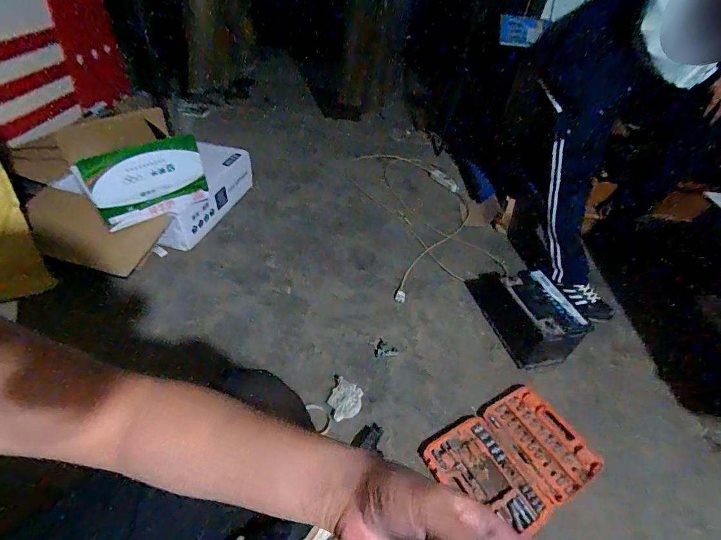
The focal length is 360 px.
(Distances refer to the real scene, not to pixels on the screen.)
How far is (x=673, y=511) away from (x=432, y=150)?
5.326 feet

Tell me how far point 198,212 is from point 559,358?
1.310 meters

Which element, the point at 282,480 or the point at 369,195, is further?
the point at 369,195

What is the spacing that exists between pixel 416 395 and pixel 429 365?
0.353 ft

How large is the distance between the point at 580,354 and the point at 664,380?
0.848ft

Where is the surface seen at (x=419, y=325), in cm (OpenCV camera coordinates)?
(19.0, 18.0, 117.4)

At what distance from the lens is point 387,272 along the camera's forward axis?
1.359 meters

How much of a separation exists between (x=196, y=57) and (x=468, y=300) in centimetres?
217.0

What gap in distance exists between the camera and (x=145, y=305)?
1.151 m

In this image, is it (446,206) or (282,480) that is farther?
(446,206)

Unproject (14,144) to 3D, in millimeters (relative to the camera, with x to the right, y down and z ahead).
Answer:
(-1336, -484, 1378)

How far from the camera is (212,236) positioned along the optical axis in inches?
56.90

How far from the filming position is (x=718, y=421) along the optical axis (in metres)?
0.989

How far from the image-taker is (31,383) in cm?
23.7

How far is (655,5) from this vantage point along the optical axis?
0.912 metres

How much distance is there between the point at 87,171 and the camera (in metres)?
1.042

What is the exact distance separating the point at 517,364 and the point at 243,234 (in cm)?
111.5

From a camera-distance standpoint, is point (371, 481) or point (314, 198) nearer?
point (371, 481)

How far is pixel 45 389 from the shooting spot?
244 mm

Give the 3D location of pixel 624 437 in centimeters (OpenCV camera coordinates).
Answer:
(70.9, 45.1, 98.3)

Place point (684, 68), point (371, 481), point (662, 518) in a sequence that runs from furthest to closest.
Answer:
point (684, 68) > point (662, 518) > point (371, 481)

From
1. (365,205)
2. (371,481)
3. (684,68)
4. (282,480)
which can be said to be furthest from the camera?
(365,205)

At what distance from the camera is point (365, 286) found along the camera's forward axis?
1306mm
